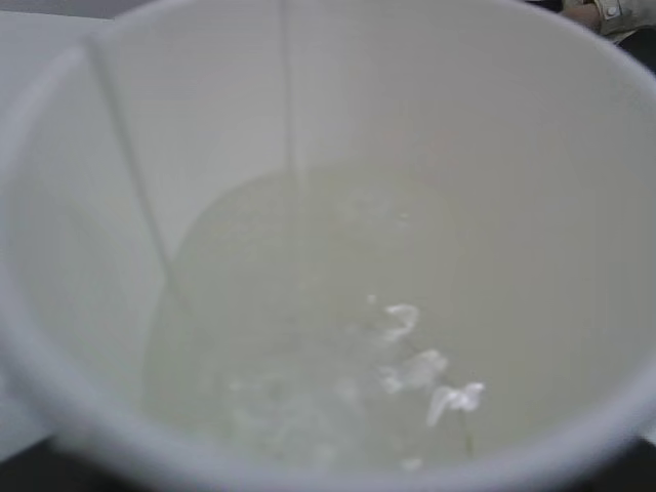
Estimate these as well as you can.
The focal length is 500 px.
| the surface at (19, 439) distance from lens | 19.2 cm |
